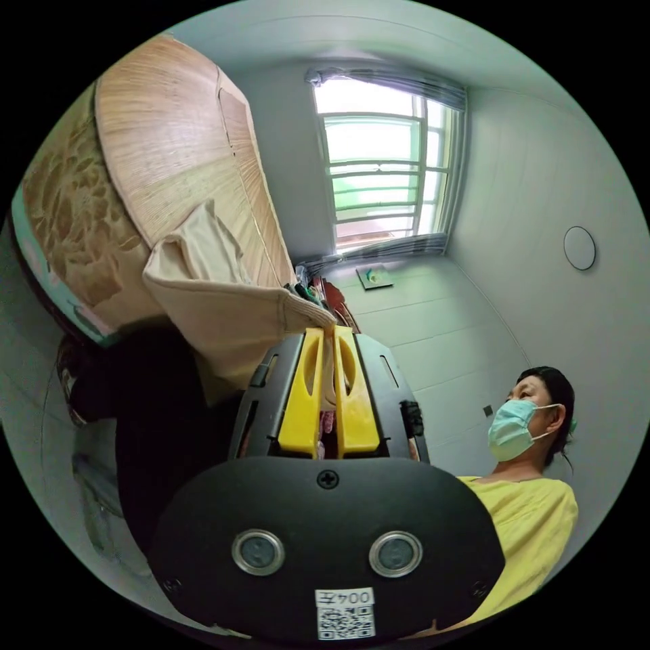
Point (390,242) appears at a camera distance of 259.2 cm.
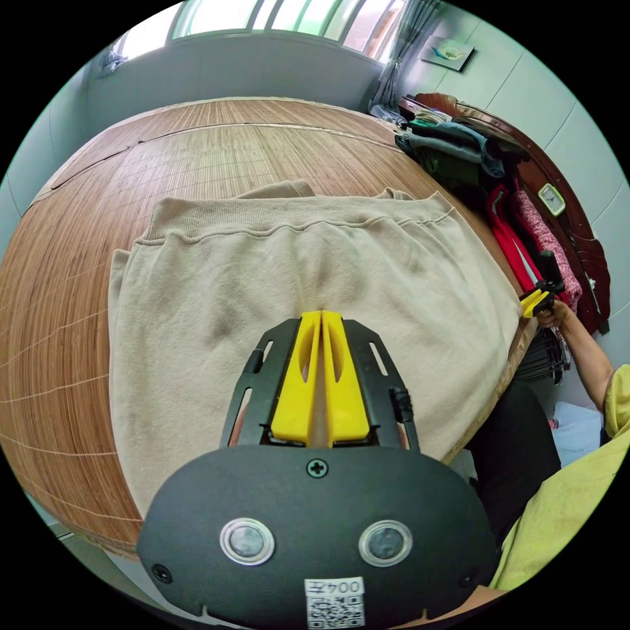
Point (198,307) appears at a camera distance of 14.2 cm.
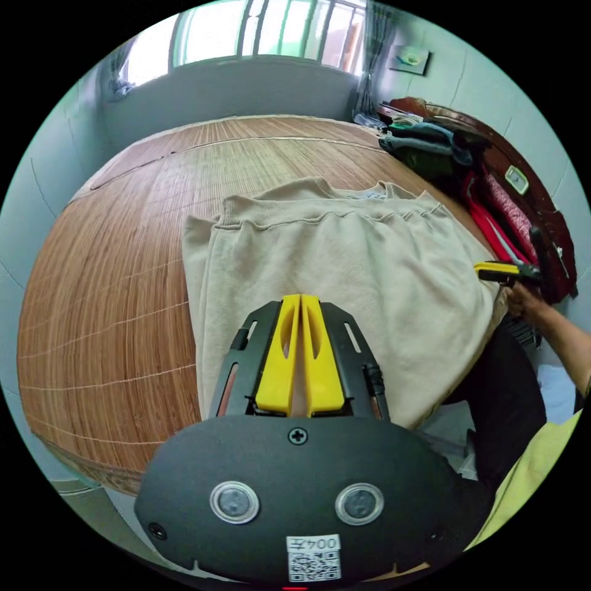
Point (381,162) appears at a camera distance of 50.4 cm.
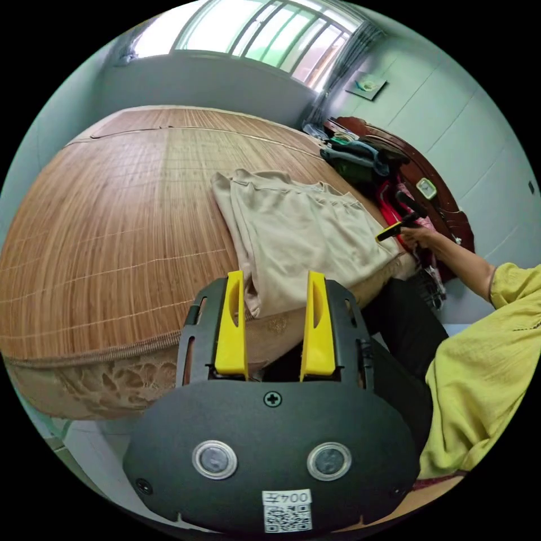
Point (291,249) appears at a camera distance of 27.6 cm.
